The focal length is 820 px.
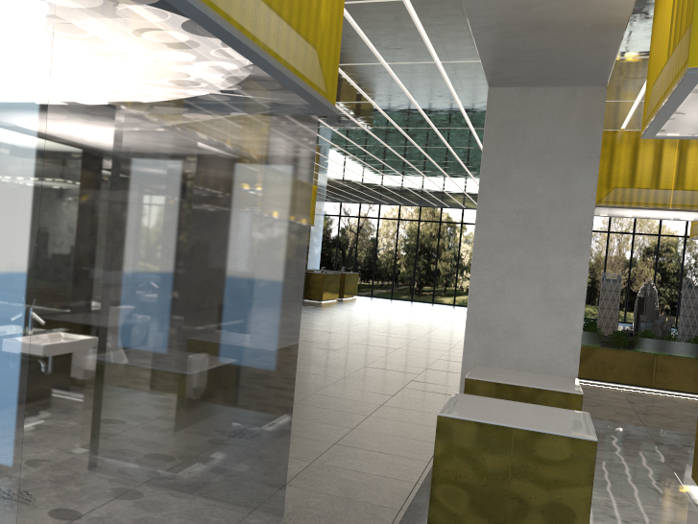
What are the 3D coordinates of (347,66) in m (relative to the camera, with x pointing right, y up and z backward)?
(-0.06, 3.49, -15.25)

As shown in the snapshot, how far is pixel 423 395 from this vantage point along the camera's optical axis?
54.4 ft

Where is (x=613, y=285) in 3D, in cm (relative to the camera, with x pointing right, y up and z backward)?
(651, -61, -2394)

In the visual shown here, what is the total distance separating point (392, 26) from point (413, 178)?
2353 centimetres

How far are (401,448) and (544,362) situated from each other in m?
3.23

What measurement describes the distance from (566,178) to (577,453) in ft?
22.2

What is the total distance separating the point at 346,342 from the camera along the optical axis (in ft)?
81.9

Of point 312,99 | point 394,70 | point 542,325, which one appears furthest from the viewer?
point 394,70

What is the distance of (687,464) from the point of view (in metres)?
13.4

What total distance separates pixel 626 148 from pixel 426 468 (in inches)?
504

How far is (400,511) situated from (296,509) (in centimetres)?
113

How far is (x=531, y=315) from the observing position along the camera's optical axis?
13.9m

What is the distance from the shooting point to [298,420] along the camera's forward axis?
12604 millimetres

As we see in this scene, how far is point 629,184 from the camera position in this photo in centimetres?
2129

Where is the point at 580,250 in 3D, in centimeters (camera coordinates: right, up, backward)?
(331, 18, -1380)

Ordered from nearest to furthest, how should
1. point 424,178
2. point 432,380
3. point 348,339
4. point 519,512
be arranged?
point 519,512 < point 432,380 < point 348,339 < point 424,178

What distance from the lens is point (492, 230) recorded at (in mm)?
14043

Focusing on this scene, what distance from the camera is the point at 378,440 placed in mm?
11988

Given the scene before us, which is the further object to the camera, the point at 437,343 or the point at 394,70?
the point at 437,343

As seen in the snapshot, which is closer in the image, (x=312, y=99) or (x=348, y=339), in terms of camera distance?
(x=312, y=99)

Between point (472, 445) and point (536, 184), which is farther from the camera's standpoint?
point (536, 184)

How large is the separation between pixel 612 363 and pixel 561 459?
47.1 ft

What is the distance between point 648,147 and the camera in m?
21.2
